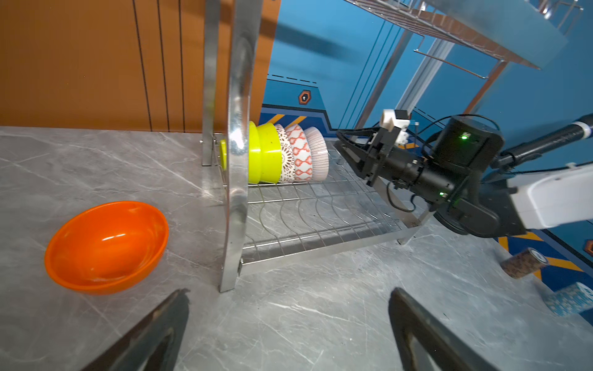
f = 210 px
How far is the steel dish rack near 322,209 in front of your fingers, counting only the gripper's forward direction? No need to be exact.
33 cm from the fingertips.
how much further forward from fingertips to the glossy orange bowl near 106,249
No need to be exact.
About 14 cm along the axis.
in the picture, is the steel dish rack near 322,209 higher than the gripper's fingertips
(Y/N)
Y.
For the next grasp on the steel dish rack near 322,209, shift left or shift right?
Should be right.
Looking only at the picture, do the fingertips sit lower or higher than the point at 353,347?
The fingertips are higher in the picture.
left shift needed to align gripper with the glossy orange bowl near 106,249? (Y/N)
Y
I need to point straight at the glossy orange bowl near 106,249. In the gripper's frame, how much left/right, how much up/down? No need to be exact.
Move 23 cm left and 10 cm down.
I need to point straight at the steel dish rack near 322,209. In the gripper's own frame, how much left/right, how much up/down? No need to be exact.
Shift 7 cm right and 17 cm down.
